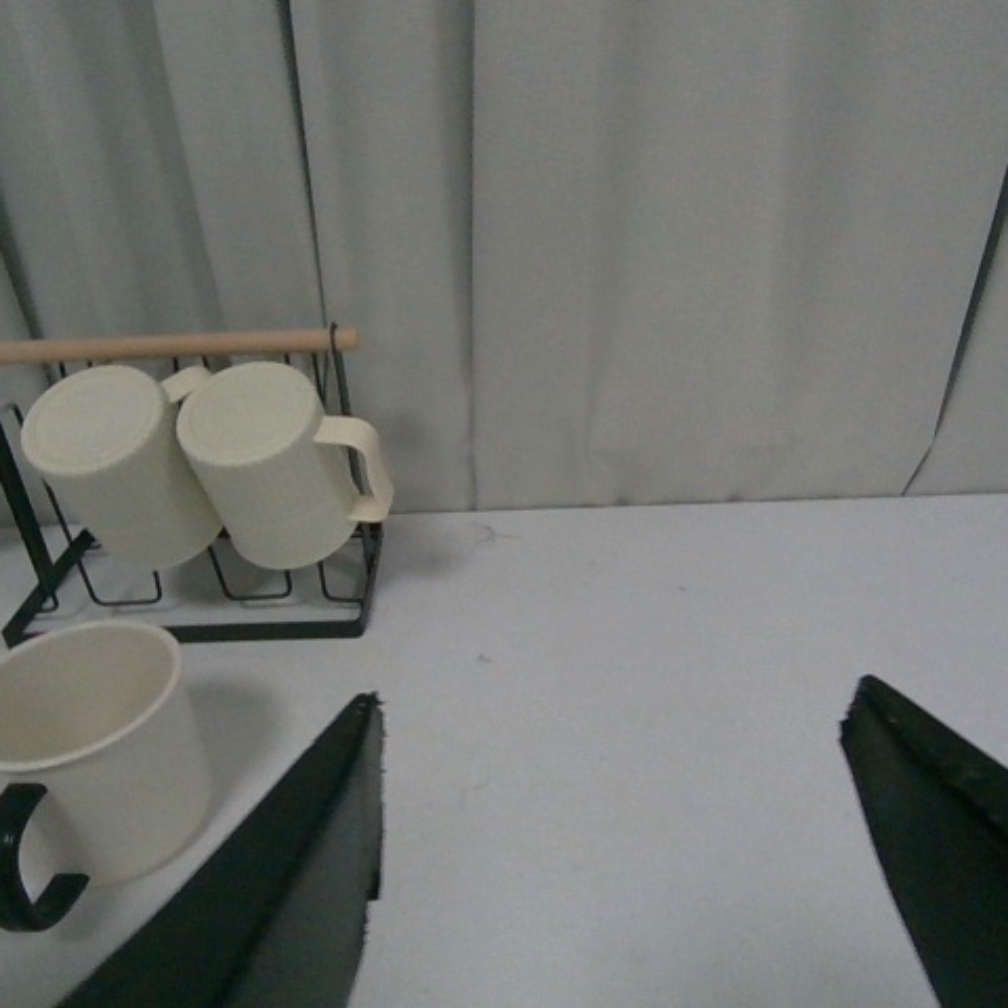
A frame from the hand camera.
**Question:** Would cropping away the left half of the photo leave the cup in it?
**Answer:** no

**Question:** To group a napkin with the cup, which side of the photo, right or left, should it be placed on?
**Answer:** left

